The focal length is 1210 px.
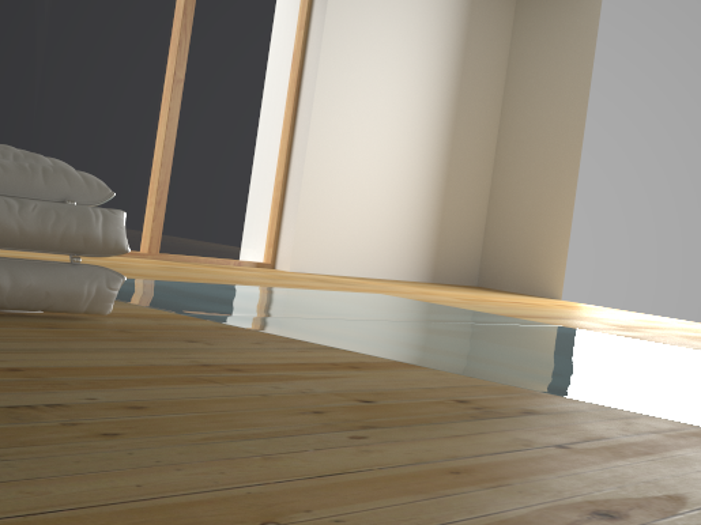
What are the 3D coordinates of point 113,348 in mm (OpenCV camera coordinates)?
(-526, 192, 2784)

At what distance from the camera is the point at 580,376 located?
3.49m

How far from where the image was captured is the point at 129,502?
1.44 m

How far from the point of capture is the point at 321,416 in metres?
2.20

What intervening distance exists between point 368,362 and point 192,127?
402 cm

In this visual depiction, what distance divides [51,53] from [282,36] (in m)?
1.66

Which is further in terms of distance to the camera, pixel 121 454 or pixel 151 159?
pixel 151 159

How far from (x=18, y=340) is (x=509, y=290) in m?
6.48

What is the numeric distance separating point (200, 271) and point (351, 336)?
8.50ft

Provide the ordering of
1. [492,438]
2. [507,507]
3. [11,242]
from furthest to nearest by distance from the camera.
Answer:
[11,242] > [492,438] > [507,507]

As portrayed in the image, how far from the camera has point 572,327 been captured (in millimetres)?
5718

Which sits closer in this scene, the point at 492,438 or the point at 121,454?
the point at 121,454

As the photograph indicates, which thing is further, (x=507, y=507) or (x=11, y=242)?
(x=11, y=242)

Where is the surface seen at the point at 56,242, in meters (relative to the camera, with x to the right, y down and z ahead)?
(-0.75, -0.05, 3.19)

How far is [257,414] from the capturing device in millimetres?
2148

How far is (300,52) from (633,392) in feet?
15.4

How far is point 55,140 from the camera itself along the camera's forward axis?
6236mm

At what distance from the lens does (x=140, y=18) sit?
654cm

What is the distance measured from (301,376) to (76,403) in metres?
0.76

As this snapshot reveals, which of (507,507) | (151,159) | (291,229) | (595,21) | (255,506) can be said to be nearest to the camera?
(255,506)

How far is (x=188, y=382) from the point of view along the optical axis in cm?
241

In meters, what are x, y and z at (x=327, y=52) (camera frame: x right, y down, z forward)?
(-0.14, -1.30, 7.48)

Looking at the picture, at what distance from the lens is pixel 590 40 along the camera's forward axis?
339 inches
